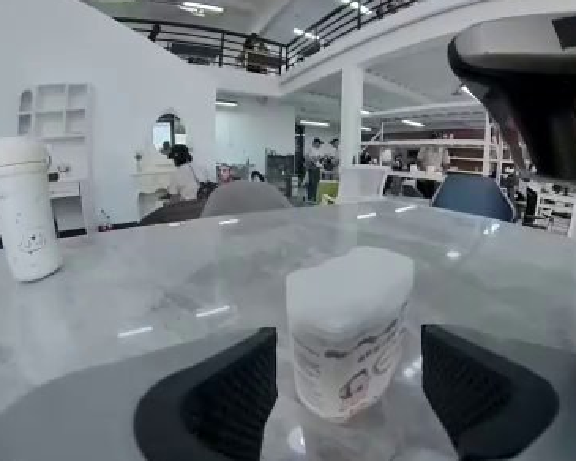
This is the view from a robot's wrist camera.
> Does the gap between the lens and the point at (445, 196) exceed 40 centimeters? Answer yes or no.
yes
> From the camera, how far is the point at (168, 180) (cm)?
296.5 centimeters
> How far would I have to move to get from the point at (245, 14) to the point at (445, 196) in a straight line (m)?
8.755 meters
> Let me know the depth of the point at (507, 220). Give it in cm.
88.4 centimeters
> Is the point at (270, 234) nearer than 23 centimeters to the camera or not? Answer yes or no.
no
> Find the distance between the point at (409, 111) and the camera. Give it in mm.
2558 millimeters
